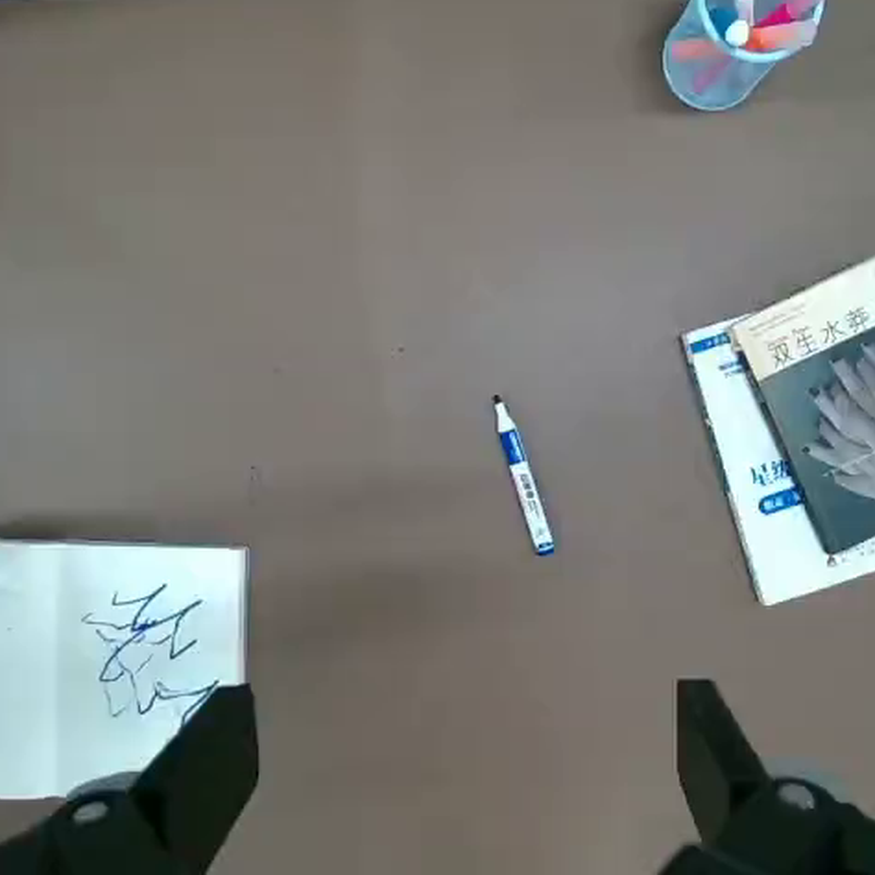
Tell the distance of the fingers tips to the blue-and-white marker. (Unit: metres) Roughly is fine.

The gap between the jaw tips and the blue-and-white marker is about 0.43 metres.

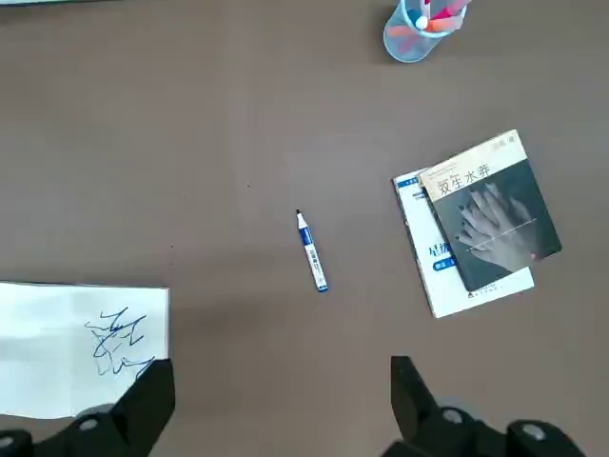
Tell the distance of the fingers tips to the blue-and-white marker located at (x=303, y=228). (Unit: metres) Roughly is fine.

The gap between the jaw tips and the blue-and-white marker located at (x=303, y=228) is about 0.43 metres.

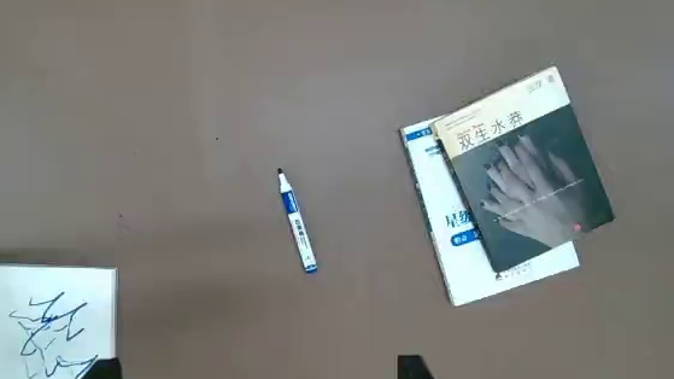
Tell the distance of the fingers tips to the blue-and-white marker located at (x=289, y=199). (Unit: metres) Roughly is fine.

The gap between the jaw tips and the blue-and-white marker located at (x=289, y=199) is about 0.43 metres.

